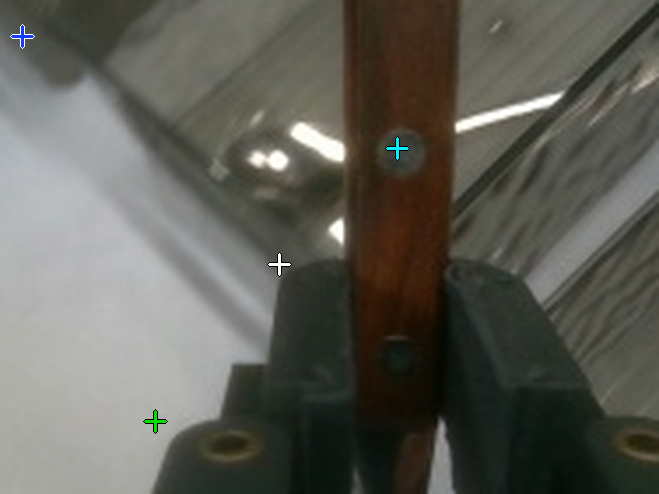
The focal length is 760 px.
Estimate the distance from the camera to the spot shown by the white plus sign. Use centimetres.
About 26.3 cm.
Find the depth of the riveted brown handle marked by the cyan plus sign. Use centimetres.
About 8.3 cm.
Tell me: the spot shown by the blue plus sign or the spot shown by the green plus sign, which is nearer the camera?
The spot shown by the green plus sign.
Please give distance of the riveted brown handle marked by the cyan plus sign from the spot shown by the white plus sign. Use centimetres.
About 18.3 cm.
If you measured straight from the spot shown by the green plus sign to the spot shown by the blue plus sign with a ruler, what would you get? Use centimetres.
About 19.1 cm.
